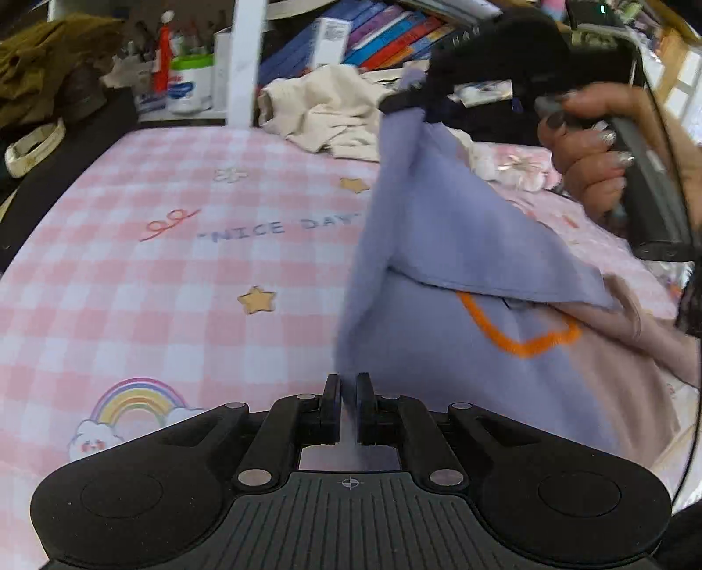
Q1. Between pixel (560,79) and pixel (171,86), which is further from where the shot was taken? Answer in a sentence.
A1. It's pixel (171,86).

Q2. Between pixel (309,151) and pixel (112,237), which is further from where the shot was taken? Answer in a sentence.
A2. It's pixel (309,151).

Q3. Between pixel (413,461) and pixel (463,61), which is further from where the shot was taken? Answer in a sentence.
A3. It's pixel (463,61).

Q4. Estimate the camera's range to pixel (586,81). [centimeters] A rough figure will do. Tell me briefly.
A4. About 12 cm from the camera.

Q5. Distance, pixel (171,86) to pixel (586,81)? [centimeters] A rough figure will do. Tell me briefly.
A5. Roughly 55 cm in a straight line.

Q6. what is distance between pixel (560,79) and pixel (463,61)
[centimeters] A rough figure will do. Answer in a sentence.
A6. My estimate is 6 cm.

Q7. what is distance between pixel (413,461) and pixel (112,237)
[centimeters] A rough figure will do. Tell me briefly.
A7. 29 cm

